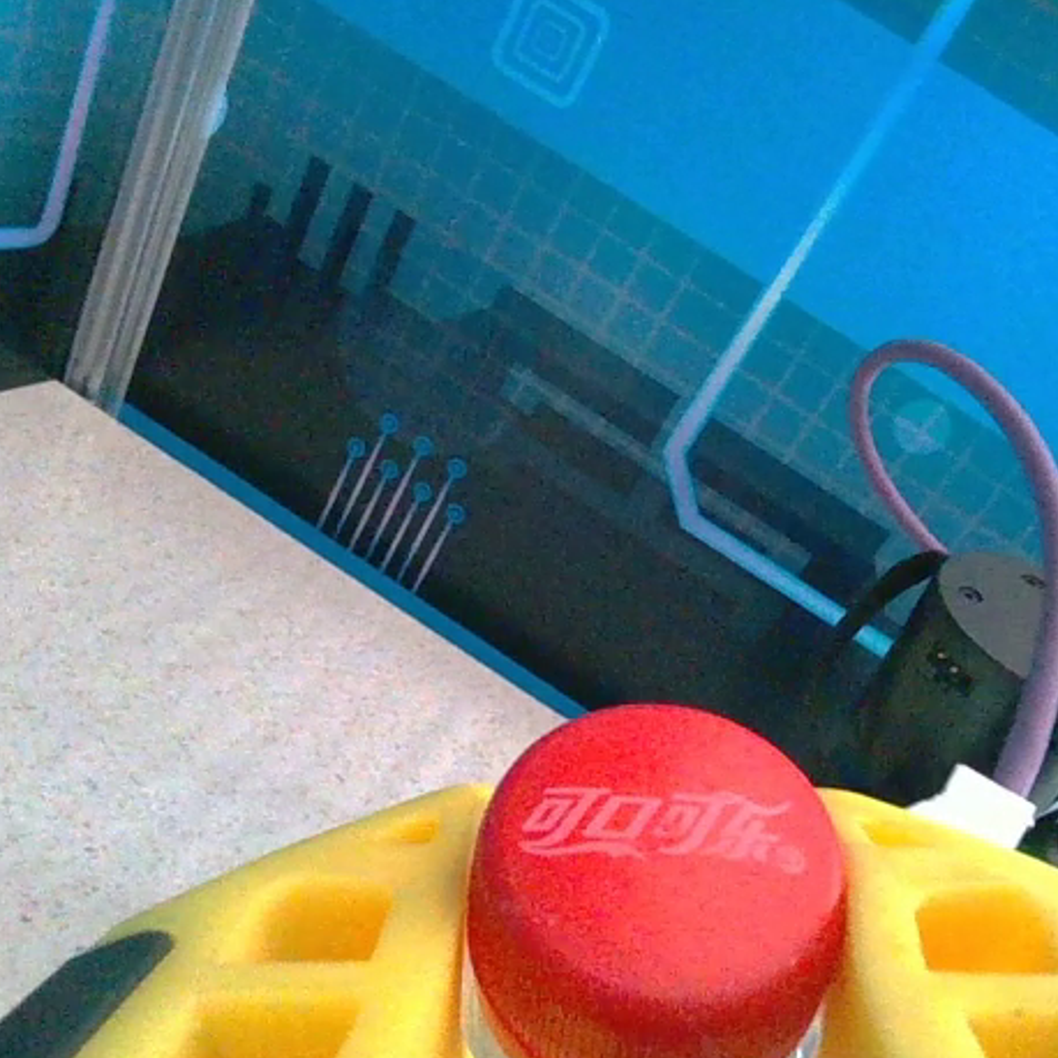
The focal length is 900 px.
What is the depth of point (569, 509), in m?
0.788
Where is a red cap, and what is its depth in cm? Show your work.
Location: (657, 878)
Opposite edges: (470, 887), (844, 887)
Span in pixels = 844 - 470 = 374 px
Physical span ~ 3.0 cm
Distance = focal length * physical span / span in pixels = 900 * 3.0 / 374 = 7.2 cm
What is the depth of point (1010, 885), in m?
0.069
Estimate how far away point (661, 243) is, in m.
0.697
